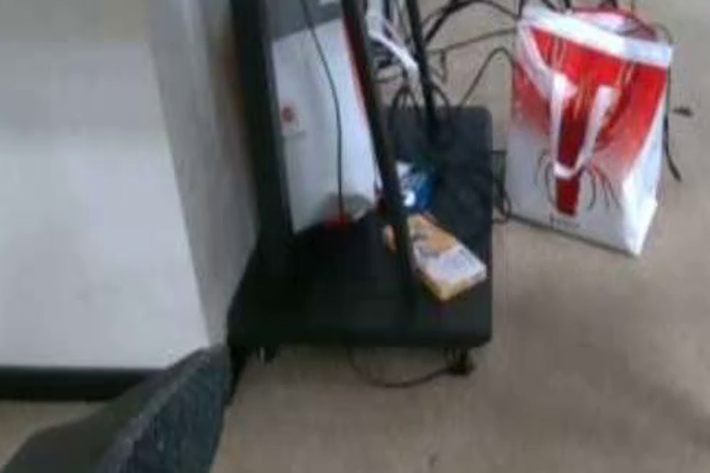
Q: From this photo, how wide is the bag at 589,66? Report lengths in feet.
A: 1 foot
